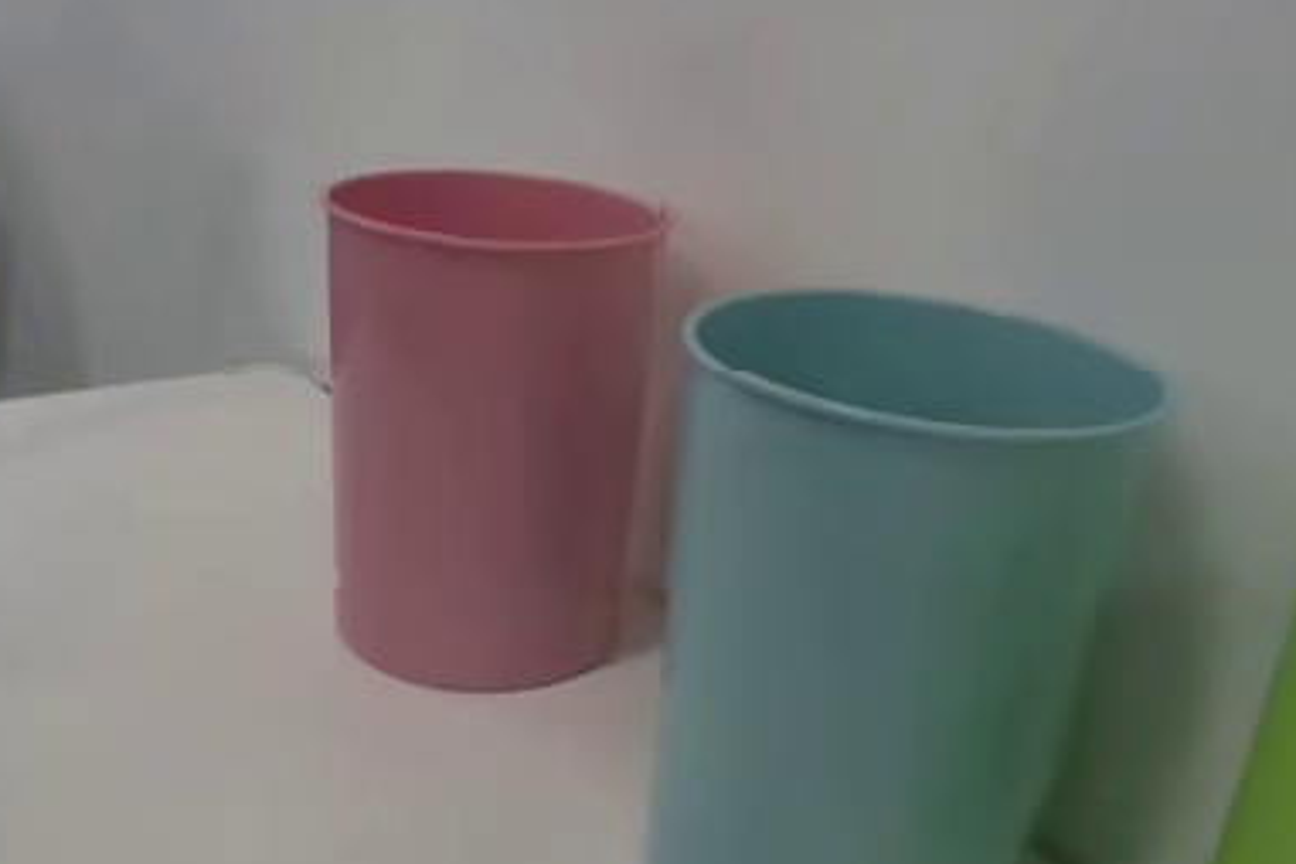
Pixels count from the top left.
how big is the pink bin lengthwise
Estimated 26.2 cm.

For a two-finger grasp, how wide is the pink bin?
14.4 cm

